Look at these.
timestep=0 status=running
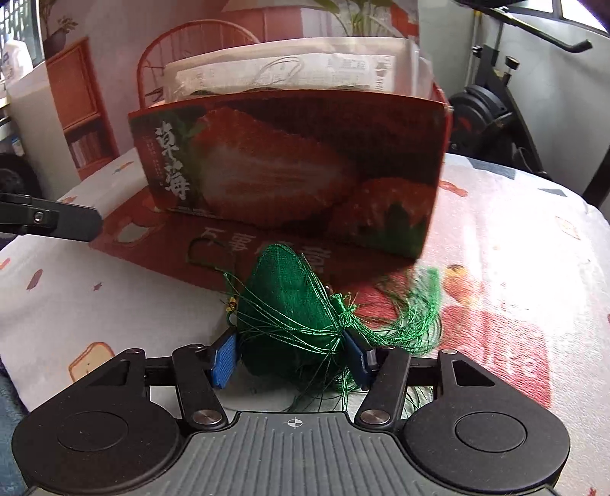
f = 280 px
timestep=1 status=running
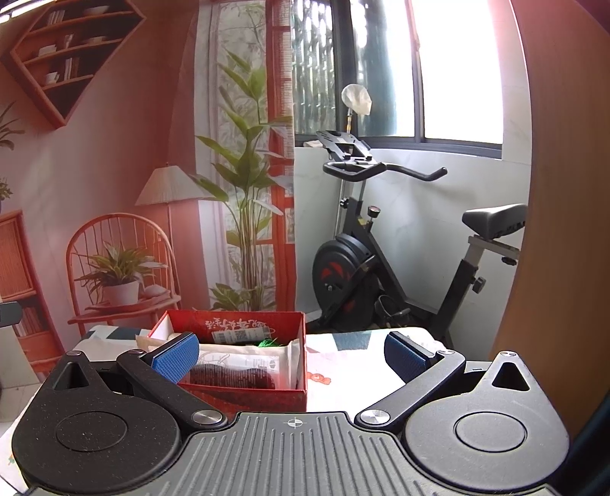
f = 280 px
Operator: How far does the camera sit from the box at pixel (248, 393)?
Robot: ~0.385 metres
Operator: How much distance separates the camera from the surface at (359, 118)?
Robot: ~1.594 metres
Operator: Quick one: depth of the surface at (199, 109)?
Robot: ~0.856 metres
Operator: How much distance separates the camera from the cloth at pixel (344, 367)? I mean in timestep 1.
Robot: ~0.616 metres
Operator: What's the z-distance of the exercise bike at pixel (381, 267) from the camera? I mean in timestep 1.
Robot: ~1.163 metres
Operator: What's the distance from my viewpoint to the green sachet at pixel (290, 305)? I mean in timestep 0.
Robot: ~0.131 metres
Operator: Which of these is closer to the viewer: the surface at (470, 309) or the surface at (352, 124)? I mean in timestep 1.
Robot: the surface at (470, 309)
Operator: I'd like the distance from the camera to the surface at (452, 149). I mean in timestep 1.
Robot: ~1.081 metres
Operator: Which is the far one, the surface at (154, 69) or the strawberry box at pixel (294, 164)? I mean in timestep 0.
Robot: the surface at (154, 69)
